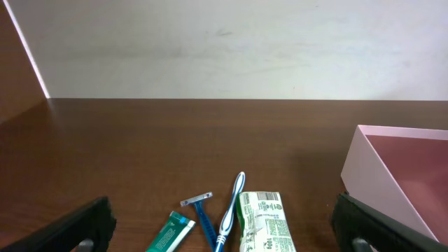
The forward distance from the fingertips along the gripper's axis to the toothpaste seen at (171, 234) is 10.9 centimetres.
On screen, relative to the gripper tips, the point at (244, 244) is lower.
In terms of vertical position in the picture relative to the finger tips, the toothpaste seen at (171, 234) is further down.
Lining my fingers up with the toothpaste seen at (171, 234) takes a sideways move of 6.1 centimetres to the left.
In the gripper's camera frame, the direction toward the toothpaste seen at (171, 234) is down.
